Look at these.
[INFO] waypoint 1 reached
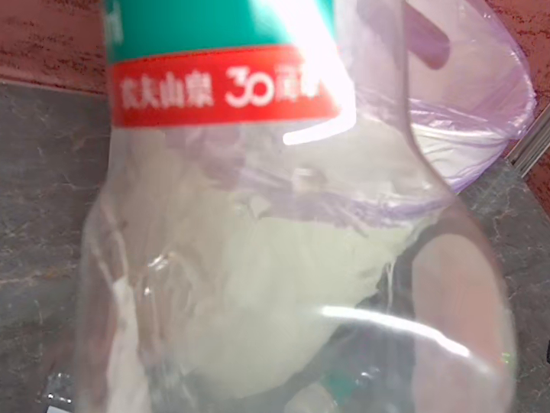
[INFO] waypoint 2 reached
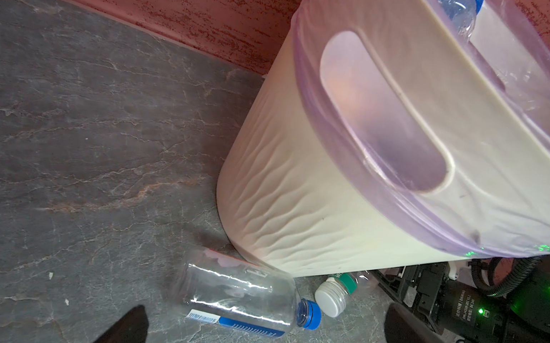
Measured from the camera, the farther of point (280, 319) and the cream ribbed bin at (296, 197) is point (280, 319).
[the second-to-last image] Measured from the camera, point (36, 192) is 0.513 m away.
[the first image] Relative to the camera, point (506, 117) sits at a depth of 0.274 m.
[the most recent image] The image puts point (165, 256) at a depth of 0.279 m.
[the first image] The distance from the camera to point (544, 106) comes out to 0.890 m.
